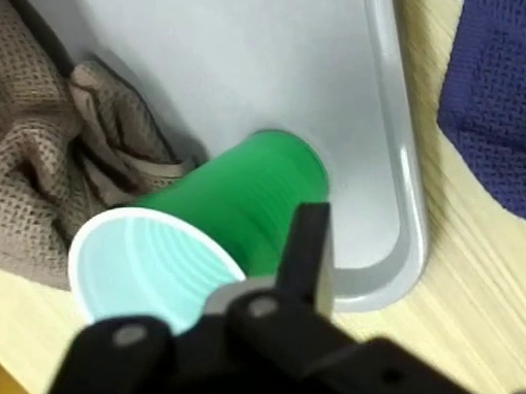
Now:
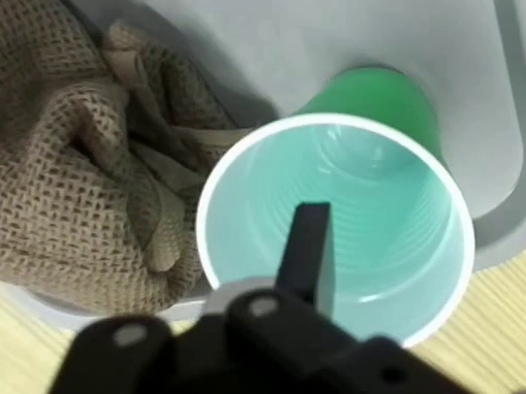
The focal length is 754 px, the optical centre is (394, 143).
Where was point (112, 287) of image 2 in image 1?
[43, 276]
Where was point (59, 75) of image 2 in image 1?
[28, 103]
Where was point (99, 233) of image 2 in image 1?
[29, 240]
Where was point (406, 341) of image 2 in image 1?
hidden
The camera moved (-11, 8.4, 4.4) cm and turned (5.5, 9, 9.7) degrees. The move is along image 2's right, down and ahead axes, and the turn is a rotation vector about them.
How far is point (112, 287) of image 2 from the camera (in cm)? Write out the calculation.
Match in image 1: (43, 276)
Lens distortion: small
Corrected for the turn = (43, 276) rotated by (-5.5, -9, -9.7) degrees = (-87, 444)
Disparity in x = -87 - 112 = -199 px
Pixels from centre = -87 - 394 = -481 px
Depth = (focal length * move right - pixels from centre * move ahead) / disparity = (754 * (-11) - (-481) * 4.4) / (-199) = (-8294 - (-2116.4)) / (-199) = -6177.6 / (-199) = 31.0 cm
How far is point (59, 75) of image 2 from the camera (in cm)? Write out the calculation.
Match in image 1: (28, 103)
Lens distortion: small
Corrected for the turn = (28, 103) rotated by (-5.5, -9, -9.7) degrees = (-128, 254)
Disparity in x = -128 - 59 = -187 px
Pixels from centre = -128 - 394 = -522 px
Depth = (focal length * move right - pixels from centre * move ahead) / disparity = (754 * (-11) - (-522) * 4.4) / (-187) = (-8294 - (-2296.8)) / (-187) = -5997.2 / (-187) = 32.1 cm
